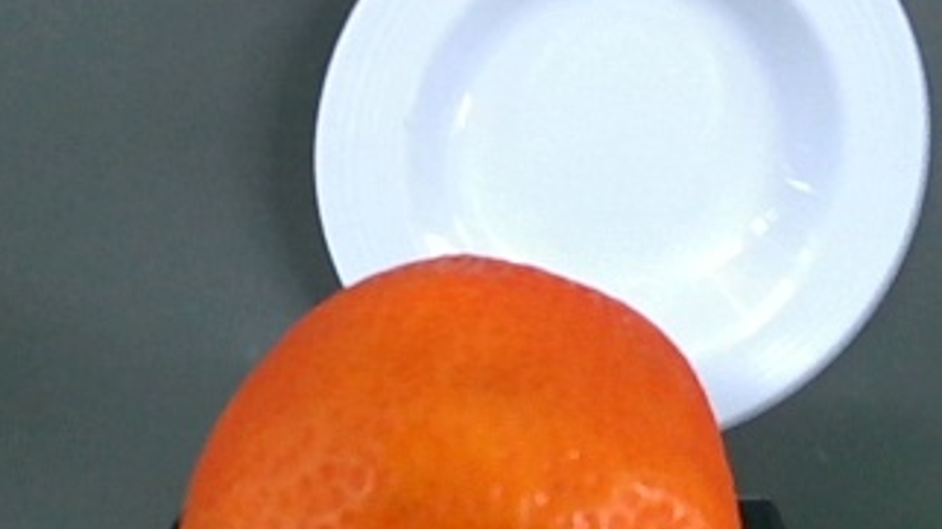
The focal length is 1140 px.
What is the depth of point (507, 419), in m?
0.12
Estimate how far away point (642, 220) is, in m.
0.42
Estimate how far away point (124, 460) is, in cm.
42.7
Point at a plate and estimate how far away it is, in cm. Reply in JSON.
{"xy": [621, 109], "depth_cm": 41.5}
